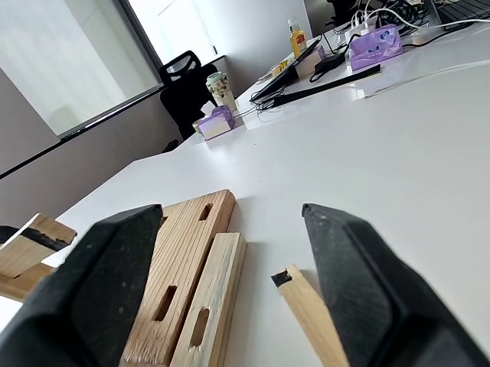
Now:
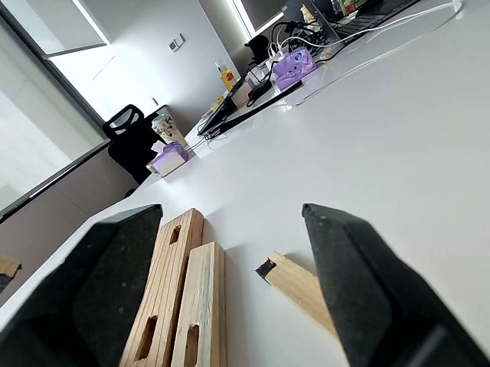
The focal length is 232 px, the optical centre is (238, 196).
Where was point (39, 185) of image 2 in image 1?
[95, 117]
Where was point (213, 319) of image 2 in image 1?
[223, 310]
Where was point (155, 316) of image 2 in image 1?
[175, 287]
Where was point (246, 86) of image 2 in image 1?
[316, 56]
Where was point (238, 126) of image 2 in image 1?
[295, 102]
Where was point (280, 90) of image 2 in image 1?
[353, 71]
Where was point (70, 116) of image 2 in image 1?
[132, 53]
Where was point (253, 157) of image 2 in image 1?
[299, 148]
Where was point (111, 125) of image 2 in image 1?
[168, 69]
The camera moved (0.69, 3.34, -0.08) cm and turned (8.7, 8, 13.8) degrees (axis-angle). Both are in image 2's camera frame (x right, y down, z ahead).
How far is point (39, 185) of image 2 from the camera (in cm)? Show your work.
Match in image 1: (95, 117)
Lens distortion: small
Without the rotation = (95, 117) rotated by (-8.7, -8, -13.8) degrees = (39, 191)
Shift in y = 191 - 185 = 6 px, too small to triangulate
Depth ≈ 144.5 cm
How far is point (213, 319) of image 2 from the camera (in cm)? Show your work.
Match in image 1: (223, 310)
Lens distortion: small
Without the rotation = (223, 310) rotated by (-8.7, -8, -13.8) degrees = (223, 363)
Shift in y = 363 - 319 = 44 px
Pixels from centre = 363 - 196 = 167 px
Depth = (focal length * move down - pixels from centre * move ahead) / shift = (232 * 3.34 - 167 * (-0.08)) / 44 = (774.88 - (-13.36)) / 44 = 788.24 / 44 = 17.9 cm
